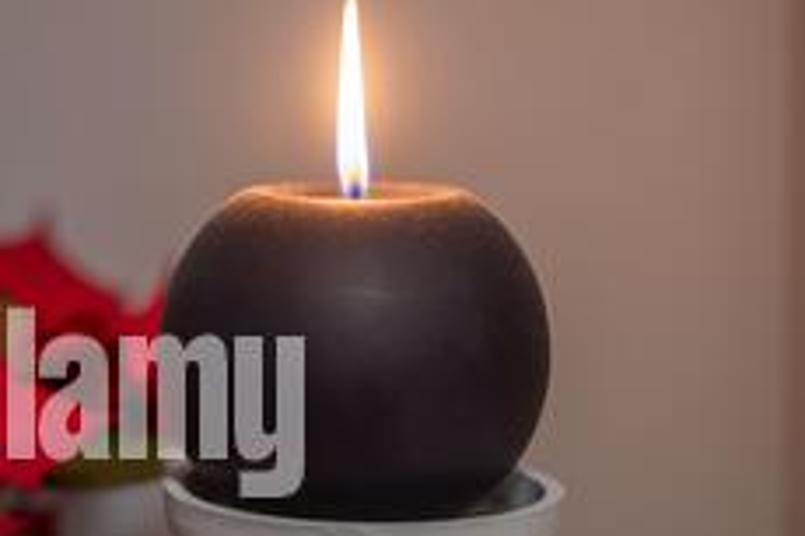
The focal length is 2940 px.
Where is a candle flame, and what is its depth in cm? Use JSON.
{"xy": [351, 106], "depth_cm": 62.9}
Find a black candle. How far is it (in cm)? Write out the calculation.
Pixel: (376, 338)
Endpoints: (257, 190), (495, 488)
Size in pixels = √((495 - 257)² + (488 - 190)²) = 381 px
True size ≈ 7.6 cm
Depth = focal length × true size / size in pixels = 2940 × 7.6 / 381 = 58.6 cm
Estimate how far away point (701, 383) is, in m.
0.749
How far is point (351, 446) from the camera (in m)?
0.586
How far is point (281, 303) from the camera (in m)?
0.583
